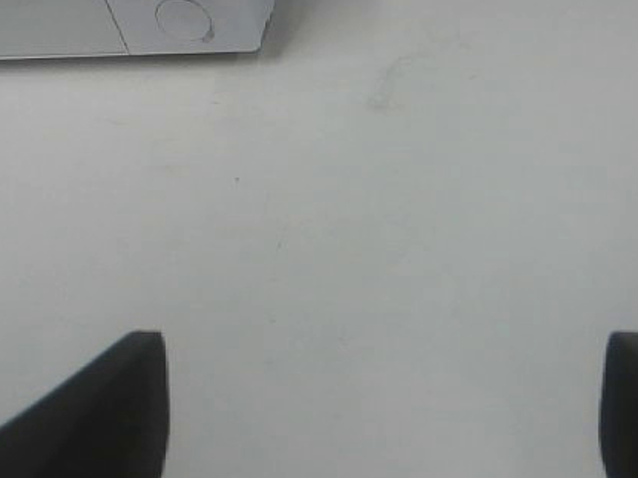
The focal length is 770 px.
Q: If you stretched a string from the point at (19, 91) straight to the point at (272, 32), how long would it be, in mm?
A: 179 millimeters
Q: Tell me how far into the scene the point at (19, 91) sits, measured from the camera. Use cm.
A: About 55.2 centimeters.
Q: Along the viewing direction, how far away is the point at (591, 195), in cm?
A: I'd estimate 42.7 centimeters.
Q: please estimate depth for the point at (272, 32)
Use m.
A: Maybe 0.555 meters.
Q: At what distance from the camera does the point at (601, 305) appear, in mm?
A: It's about 384 millimeters away.
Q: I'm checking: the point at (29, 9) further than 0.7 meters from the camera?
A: no
